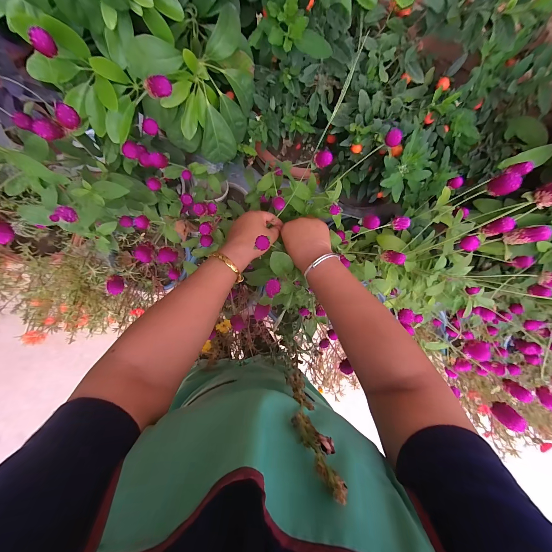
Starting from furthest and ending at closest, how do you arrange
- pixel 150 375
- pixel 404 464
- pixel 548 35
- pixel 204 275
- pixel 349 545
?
pixel 548 35, pixel 204 275, pixel 150 375, pixel 404 464, pixel 349 545

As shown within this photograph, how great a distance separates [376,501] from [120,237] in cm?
60.2

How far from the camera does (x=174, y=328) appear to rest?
275mm

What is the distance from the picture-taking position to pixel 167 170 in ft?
1.375

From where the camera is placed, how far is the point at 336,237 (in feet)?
1.356

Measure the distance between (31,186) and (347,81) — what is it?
439 millimetres

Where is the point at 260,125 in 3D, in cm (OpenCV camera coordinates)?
(-2.6, -26.1, 42.3)

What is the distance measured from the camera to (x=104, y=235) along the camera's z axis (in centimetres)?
37.9

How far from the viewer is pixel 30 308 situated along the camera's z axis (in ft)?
2.172

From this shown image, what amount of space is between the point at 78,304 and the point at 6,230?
356 mm

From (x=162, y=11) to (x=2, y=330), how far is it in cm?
143.9

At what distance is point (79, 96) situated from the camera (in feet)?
1.033

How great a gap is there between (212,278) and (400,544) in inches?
11.11

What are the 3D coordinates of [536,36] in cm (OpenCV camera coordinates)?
(49.7, -45.7, 46.5)

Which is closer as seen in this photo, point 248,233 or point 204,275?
point 204,275

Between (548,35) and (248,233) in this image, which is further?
(548,35)

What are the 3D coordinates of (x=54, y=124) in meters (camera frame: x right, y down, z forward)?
(-0.241, -0.165, 0.265)

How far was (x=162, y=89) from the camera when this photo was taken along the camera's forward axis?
287mm

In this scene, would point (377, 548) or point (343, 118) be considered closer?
point (377, 548)

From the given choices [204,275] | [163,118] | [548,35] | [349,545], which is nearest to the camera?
[349,545]

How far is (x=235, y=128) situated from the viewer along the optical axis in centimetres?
40.4

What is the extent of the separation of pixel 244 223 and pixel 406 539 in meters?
0.357

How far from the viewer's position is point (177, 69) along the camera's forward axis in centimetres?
30.5
